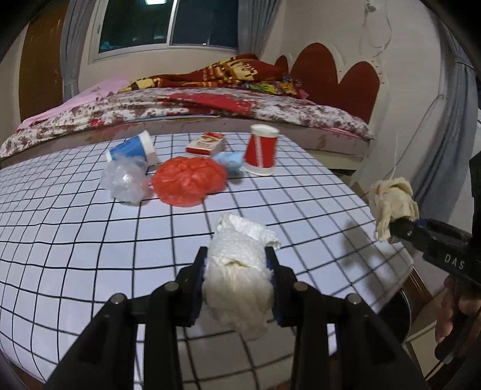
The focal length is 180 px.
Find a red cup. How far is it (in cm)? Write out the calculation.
Position in the image: (259, 157)
Edges: (246, 148), (276, 151)
Apparent size = √((276 - 246)² + (151 - 148)²) = 30 px
Physical size ≈ 5.3 cm
Depth = focal length · physical size / apparent size = 180 · 5.3 / 30 = 31.8 cm
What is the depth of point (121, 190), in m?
0.22
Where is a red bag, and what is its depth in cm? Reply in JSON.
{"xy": [182, 182], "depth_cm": 23.9}
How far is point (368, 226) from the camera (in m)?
0.25
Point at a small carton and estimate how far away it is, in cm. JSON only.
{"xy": [209, 144], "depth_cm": 34.3}
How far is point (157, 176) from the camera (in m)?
0.24
